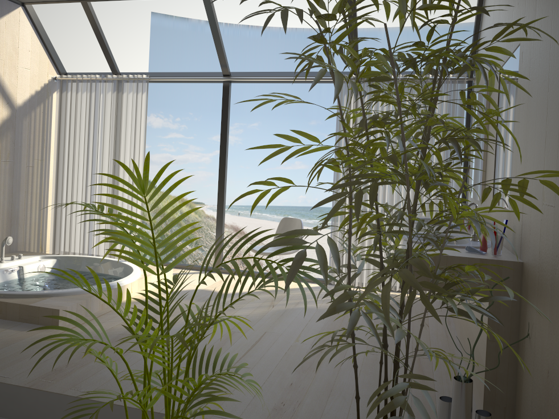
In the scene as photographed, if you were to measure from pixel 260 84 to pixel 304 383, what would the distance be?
13479 millimetres

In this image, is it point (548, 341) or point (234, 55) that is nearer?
point (548, 341)

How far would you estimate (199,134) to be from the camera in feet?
49.7

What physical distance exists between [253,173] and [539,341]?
13.8 metres

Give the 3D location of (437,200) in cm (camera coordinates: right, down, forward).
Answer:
(148, -8, 473)

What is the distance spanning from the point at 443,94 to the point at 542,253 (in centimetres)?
110

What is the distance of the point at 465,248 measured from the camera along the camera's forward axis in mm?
2514

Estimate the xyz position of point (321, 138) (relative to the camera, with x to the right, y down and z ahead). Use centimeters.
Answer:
(129, -219, 1537)

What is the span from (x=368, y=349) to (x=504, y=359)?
3.69ft

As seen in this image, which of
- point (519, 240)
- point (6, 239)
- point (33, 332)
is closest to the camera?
point (519, 240)

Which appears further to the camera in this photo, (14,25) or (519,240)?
(14,25)

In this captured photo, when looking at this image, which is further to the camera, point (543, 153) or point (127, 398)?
point (543, 153)

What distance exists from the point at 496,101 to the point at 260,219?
41.4ft

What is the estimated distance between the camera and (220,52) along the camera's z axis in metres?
5.10

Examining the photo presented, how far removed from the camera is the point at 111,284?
13.4 feet

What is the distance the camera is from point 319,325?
3802mm

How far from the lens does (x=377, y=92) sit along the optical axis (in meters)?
1.26

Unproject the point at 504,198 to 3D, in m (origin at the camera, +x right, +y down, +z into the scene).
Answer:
(1.27, -0.06, 2.86)

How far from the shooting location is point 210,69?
1506 cm

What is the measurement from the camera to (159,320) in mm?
3728

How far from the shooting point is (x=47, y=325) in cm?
347

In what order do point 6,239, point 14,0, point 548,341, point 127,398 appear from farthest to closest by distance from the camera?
point 14,0, point 6,239, point 548,341, point 127,398

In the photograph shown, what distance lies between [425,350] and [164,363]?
2.51 feet
